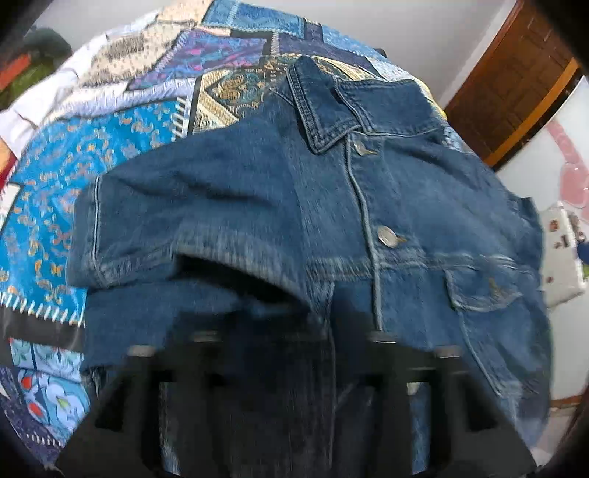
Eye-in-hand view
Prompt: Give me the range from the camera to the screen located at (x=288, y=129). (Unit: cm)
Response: Not in view

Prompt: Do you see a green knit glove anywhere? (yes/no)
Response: No

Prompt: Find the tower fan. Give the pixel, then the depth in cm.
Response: Tower fan not visible

